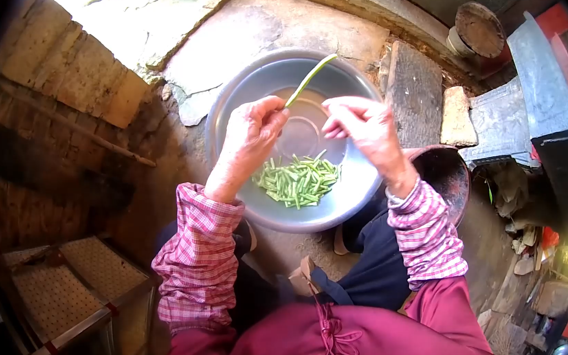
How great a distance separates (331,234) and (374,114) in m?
0.550

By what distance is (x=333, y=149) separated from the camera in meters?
0.561

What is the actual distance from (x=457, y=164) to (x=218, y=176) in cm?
64.5

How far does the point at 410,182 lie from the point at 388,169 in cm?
3.8

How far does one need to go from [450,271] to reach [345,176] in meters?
0.371

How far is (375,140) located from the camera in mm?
244

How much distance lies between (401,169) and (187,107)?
808 millimetres

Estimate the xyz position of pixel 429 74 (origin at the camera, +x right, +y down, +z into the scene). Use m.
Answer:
(0.656, -0.477, 0.716)

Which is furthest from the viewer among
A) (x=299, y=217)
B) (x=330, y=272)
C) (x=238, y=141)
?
(x=330, y=272)

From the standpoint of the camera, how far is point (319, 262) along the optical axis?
74.0 centimetres

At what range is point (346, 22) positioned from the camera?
830 mm

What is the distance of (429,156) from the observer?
61.4 cm

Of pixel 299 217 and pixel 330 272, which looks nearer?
pixel 299 217

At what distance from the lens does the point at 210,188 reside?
0.235 meters

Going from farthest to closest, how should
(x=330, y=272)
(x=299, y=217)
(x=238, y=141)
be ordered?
(x=330, y=272)
(x=299, y=217)
(x=238, y=141)

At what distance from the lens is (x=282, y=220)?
0.484m

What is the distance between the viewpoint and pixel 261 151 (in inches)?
9.48

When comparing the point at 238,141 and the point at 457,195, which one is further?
the point at 457,195

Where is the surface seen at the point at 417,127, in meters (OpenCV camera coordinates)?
(0.532, -0.206, 0.716)

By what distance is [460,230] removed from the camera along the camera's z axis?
0.756 metres

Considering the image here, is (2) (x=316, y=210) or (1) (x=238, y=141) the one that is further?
(2) (x=316, y=210)

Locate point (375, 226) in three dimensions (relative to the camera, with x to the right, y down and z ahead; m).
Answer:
(0.193, 0.102, 0.410)

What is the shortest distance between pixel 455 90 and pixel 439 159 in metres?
0.439
